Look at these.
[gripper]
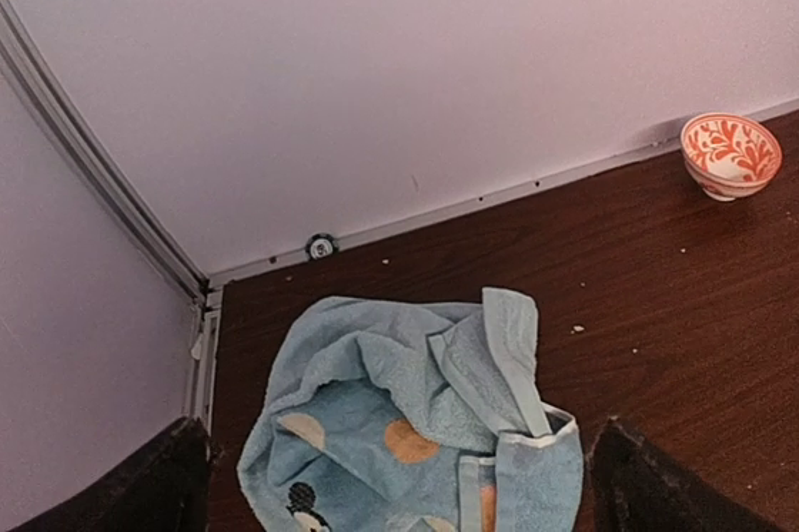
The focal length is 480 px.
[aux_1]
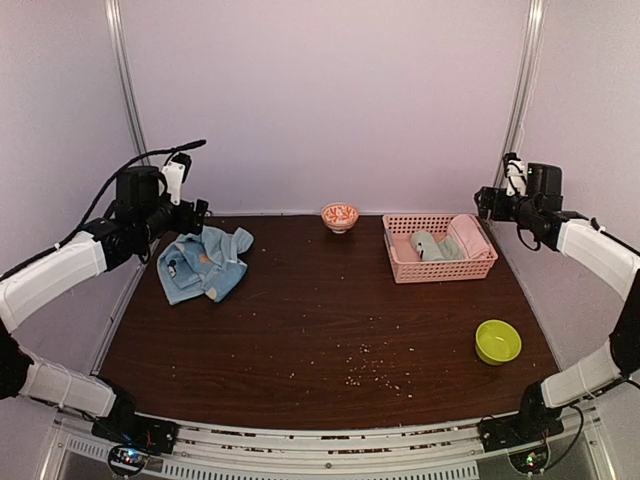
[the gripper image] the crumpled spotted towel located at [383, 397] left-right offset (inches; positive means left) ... 0.5
